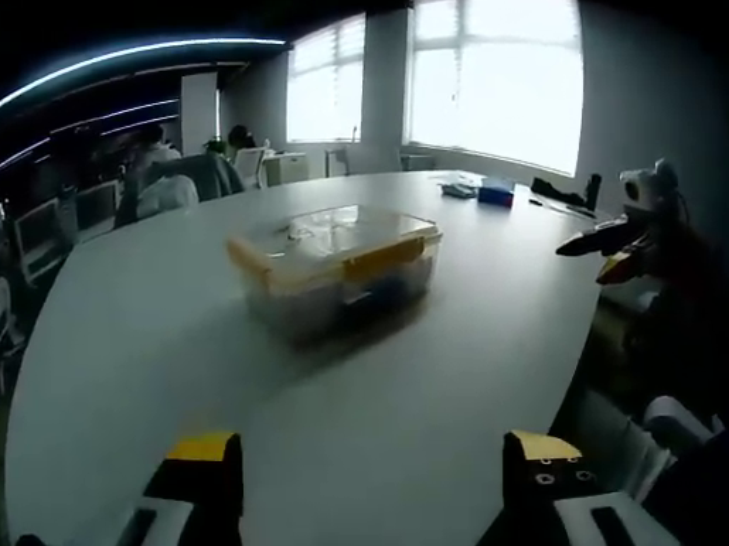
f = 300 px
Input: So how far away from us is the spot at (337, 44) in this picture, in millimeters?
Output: ~3126 mm
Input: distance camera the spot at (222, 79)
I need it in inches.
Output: ~203.1 in
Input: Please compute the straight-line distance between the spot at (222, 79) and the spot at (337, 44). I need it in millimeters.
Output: ~3725 mm
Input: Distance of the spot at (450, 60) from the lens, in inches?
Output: ~87.7 in
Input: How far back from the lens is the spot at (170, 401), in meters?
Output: ~0.214 m
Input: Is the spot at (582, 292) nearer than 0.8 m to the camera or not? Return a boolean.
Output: true
